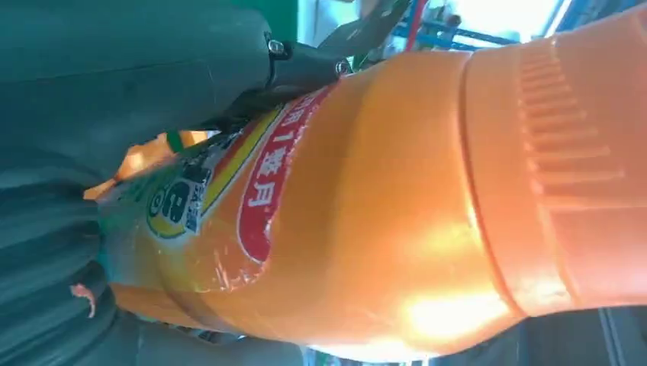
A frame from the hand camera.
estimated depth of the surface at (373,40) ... 769 millimeters.
